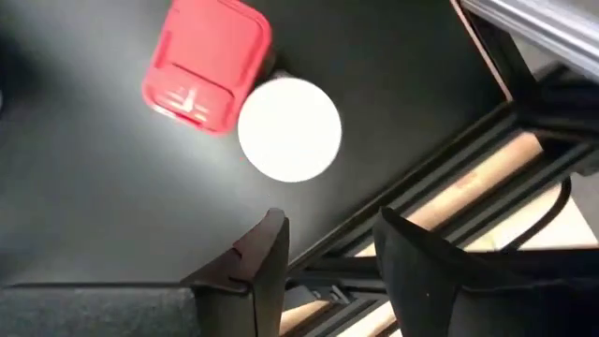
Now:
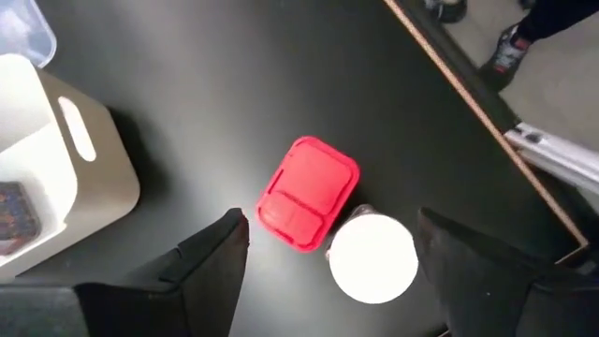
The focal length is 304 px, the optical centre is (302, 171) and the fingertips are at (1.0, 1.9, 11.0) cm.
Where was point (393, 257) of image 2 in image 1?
[309, 126]
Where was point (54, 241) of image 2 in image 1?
out of view
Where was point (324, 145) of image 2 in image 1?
out of view
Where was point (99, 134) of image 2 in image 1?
out of view
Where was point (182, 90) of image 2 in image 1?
out of view
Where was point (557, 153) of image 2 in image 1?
out of view
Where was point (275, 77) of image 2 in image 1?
out of view
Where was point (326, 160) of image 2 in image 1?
[223, 13]
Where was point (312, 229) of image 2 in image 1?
[221, 108]
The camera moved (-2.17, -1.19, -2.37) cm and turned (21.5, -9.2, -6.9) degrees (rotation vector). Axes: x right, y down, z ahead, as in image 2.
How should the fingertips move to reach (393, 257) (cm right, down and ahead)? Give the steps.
Match in image 1: (309, 126)
Lens distortion: small
With the camera's turn undone = (309, 126) rotated by (-21.5, 9.2, 6.9) degrees = (358, 246)
Shift in x = 358 - 393 = -35 px
Pixels from centre = 358 - 302 = 56 px
Depth = (focal length * move right - pixels from centre * move ahead) / shift = (304 * (-2.17) - 56 * (-2.37)) / (-35) = (-659.68 - (-132.72)) / (-35) = -526.96 / (-35) = 15.1 cm
Right of the camera = (x - centre x) * depth / focal length = (393 - 302) * 15.1 / 304 = 4.5 cm
Down from the camera = (y - centre y) * depth / focal length = (257 - 171) * 15.1 / 304 = 4.3 cm
From the fingertips = (right, down, depth) - fingertips = (4.5, 4.3, 15.1) - (1.0, 1.9, 11.0) = (3.5, 2.4, 4.1) cm
Between the fingers? no
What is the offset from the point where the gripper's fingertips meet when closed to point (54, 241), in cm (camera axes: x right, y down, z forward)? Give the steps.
Match in image 1: out of view, so can't triangulate
Depth by eye ~ 24.1 cm
Right of the camera ~ -19.9 cm
Down from the camera ~ 5.7 cm
From the fingertips = (right, down, depth) - fingertips = (-19.9, 5.7, 24.1) - (1.0, 1.9, 11.0) = (-20.9, 3.8, 13.1) cm
Between the fingers? no
